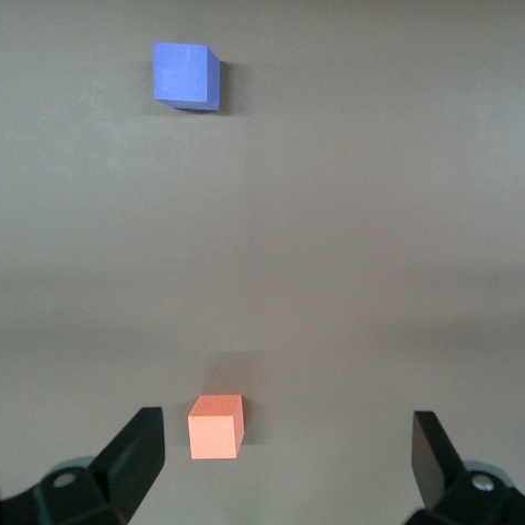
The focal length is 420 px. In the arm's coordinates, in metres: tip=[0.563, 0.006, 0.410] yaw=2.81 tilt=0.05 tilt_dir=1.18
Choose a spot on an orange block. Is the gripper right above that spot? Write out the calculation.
Orange block: pixel (216, 426)
Spot straight below the gripper: (309, 257)
Gap right in the image: about -0.126 m
Gap up in the image: about -0.216 m
Image right, in the arm's axes = (cos(yaw), sin(yaw)) = (cos(2.81), sin(2.81)) = (-0.946, 0.326)
Image up, in the arm's axes = (-sin(yaw), cos(yaw)) = (-0.326, -0.946)
Move = gap right * image right + gap up * image up = -0.126 * (-0.946, 0.326) + (-0.216) * (-0.326, -0.946) = (0.190, 0.163) m
Target = tip + move = (0.563, 0.006) + (0.190, 0.163) = (0.753, 0.169) m
Length of the move = sqrt(0.190^2 + 0.163^2) = 0.250 m
Lined up (within 0.02 m)? 0.250 >= 0.02, so no
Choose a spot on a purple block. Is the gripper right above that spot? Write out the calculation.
Purple block: pixel (186, 76)
Spot straight below the gripper: (309, 257)
Gap right in the image: about -0.134 m
Gap up in the image: about 0.215 m
Image right, in the arm's axes = (cos(yaw), sin(yaw)) = (cos(2.81), sin(2.81)) = (-0.946, 0.326)
Image up, in the arm's axes = (-sin(yaw), cos(yaw)) = (-0.326, -0.946)
Move = gap right * image right + gap up * image up = -0.134 * (-0.946, 0.326) + 0.215 * (-0.326, -0.946) = (0.057, -0.247) m
Target = tip + move = (0.563, 0.006) + (0.057, -0.247) = (0.620, -0.241) m
Length of the move = sqrt(0.057^2 + (-0.247)^2) = 0.253 m
Lined up (within 0.02 m)? 0.253 >= 0.02, so no
